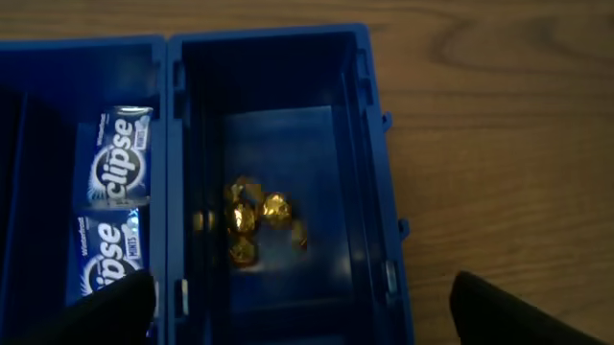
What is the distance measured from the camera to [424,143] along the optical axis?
0.235 m

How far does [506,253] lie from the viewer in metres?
0.218

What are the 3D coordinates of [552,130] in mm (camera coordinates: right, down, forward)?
(193, -35, 244)

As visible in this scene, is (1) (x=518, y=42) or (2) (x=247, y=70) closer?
(2) (x=247, y=70)

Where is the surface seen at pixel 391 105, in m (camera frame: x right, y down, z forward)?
(0.067, -0.054, 0.241)

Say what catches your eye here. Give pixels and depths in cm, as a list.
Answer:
- blue packs (114, 164): 18.8 cm

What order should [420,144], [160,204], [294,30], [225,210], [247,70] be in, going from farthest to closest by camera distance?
[420,144], [225,210], [247,70], [294,30], [160,204]

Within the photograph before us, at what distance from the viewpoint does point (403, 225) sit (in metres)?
0.143

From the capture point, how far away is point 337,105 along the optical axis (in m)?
0.215

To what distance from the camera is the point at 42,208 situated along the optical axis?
18.1cm

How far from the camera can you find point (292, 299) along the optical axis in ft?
0.655

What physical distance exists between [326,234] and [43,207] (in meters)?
0.171

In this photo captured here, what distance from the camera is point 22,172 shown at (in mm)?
170

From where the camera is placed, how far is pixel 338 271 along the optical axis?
0.206m

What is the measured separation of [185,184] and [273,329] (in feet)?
0.336

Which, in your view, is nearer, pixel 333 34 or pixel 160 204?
pixel 160 204

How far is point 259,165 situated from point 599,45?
0.305 metres

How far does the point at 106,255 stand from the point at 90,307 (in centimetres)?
11.1
